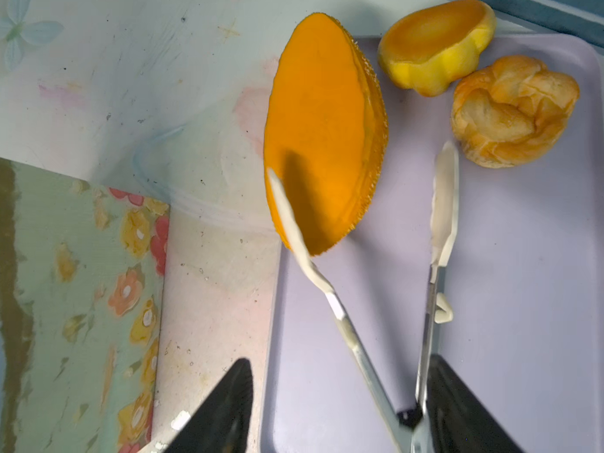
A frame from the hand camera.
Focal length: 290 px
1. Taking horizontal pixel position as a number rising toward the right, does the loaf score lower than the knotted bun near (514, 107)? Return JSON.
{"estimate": "yes"}
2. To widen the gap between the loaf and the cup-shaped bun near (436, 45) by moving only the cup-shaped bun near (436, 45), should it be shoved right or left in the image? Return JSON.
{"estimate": "right"}
